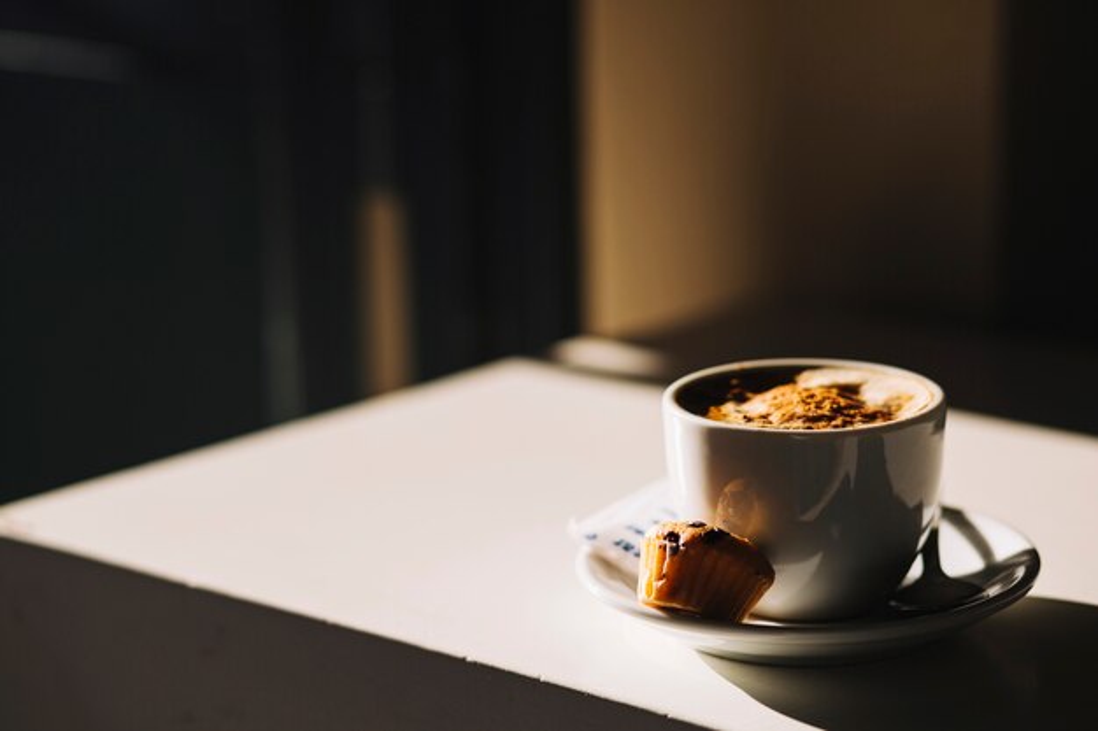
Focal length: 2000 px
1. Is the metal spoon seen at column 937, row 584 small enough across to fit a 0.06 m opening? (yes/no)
yes
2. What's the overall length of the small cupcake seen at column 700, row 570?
0.043 m
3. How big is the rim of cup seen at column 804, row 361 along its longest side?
0.095 m
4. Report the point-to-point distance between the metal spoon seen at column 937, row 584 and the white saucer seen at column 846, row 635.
0.065 m
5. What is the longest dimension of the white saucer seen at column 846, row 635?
0.140 m
